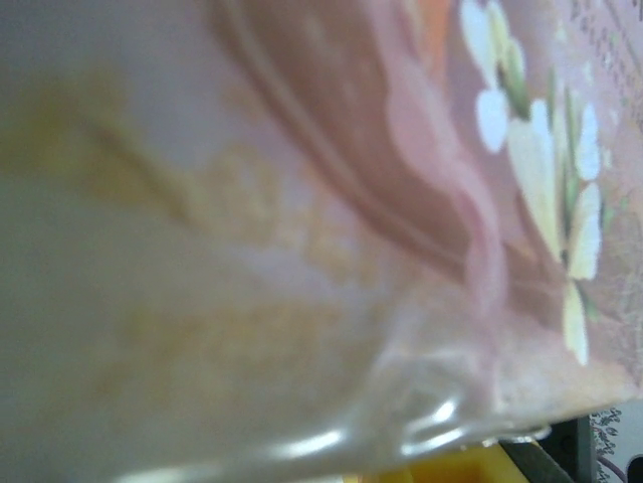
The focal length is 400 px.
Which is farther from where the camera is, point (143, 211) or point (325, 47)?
point (325, 47)

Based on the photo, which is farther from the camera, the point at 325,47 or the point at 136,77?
the point at 325,47

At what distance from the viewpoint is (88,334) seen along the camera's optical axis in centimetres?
7.4

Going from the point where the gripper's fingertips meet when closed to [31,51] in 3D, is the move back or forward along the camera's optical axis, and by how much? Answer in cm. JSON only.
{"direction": "back", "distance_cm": 2.0}

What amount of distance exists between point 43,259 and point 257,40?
7.1 centimetres

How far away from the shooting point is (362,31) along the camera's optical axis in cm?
12.9

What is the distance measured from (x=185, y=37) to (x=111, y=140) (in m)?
0.030

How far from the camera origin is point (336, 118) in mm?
118

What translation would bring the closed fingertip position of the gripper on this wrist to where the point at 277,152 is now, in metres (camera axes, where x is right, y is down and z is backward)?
(-0.011, -0.059, -0.010)

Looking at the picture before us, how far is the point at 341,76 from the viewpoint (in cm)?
12.1

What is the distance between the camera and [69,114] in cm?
7.7

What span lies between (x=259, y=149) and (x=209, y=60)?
24 mm

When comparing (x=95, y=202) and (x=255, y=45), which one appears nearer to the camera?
(x=95, y=202)

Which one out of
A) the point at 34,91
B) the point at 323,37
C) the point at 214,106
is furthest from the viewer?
the point at 323,37

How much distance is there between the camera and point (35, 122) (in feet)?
0.242

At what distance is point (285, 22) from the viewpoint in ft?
0.351

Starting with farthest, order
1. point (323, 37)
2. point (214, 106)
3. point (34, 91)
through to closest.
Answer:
point (323, 37) → point (214, 106) → point (34, 91)

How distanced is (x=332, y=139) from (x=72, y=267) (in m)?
0.074

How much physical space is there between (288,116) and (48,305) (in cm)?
7.1

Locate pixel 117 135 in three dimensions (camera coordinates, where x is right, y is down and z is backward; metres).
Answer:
(-0.041, -0.023, -0.081)

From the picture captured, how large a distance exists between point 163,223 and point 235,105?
35 millimetres

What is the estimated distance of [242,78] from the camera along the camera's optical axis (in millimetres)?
99

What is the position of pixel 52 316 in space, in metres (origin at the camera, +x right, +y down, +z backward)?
(-0.048, 0.013, -0.072)

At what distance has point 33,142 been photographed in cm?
7.3

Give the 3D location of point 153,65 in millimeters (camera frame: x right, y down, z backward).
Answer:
(-35, -39, -86)

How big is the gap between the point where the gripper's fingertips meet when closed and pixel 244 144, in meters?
0.062
